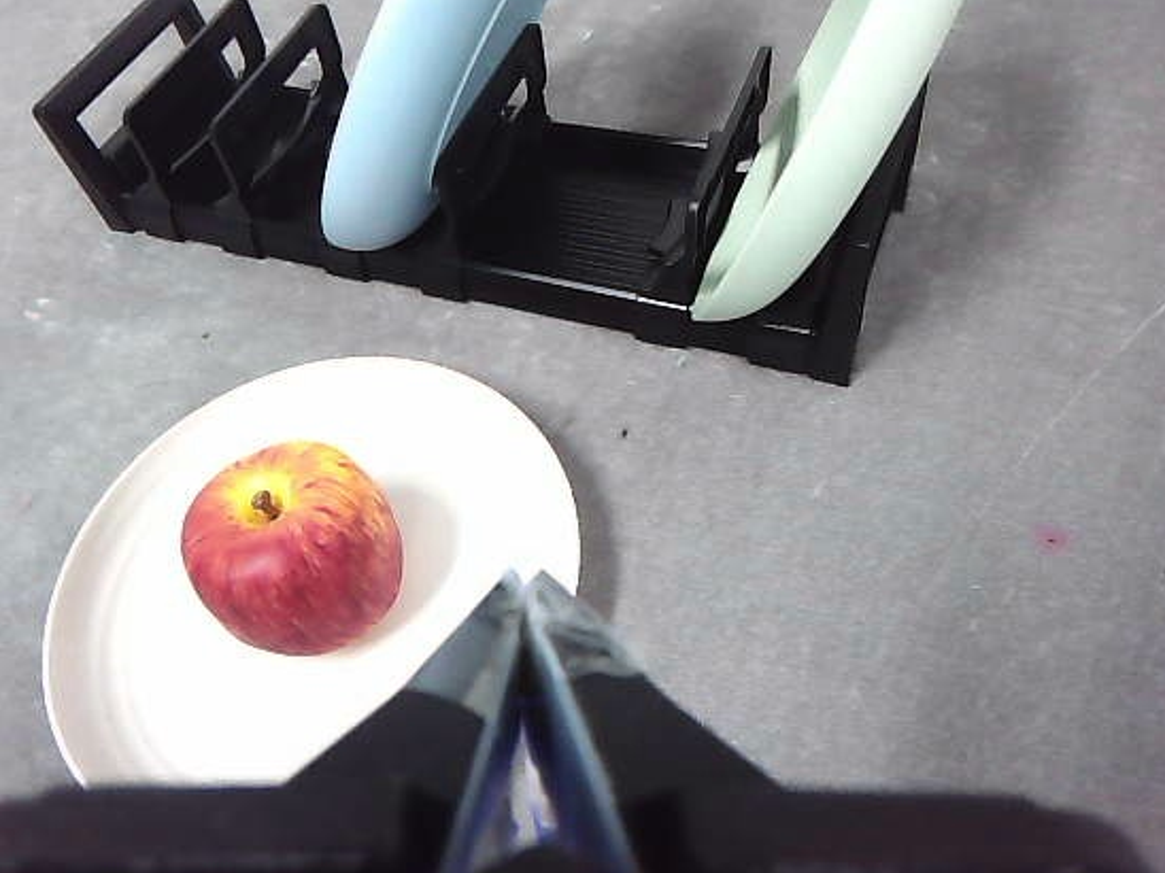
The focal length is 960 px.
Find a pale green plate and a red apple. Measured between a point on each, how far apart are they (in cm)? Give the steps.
Pale green plate: at (828, 113), depth: about 27.3 cm
Red apple: at (292, 544), depth: about 30.9 cm
Gap across the image: about 20.5 cm
Depth gap = 30.9 - 27.3 = 3.6 cm
Total distance = sqrt(gap across the image^2 + depth gap^2) = sqrt(20.5^2 + 3.6^2) = 20.8 cm
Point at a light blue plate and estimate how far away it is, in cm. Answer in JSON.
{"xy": [434, 60], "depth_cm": 33.1}
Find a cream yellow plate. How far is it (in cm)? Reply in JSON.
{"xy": [171, 614], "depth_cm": 37.6}
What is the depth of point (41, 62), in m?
0.657
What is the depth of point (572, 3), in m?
0.595
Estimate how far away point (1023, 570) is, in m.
0.335
